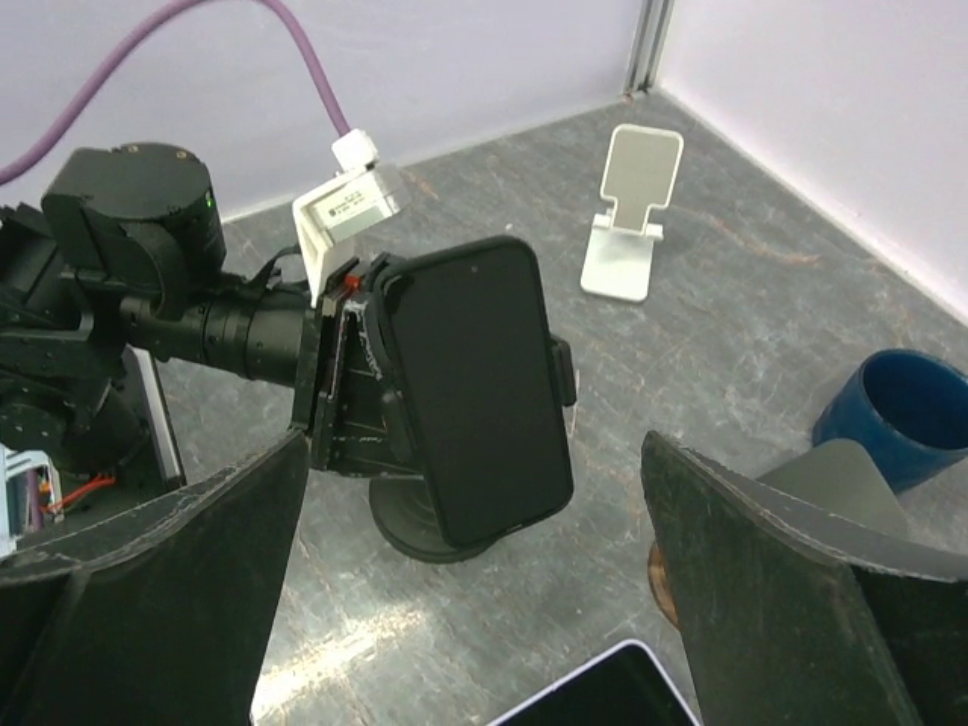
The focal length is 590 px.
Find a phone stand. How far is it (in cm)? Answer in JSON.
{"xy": [643, 155], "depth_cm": 54.5}
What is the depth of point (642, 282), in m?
0.585
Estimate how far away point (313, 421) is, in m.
0.303
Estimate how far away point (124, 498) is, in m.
0.438
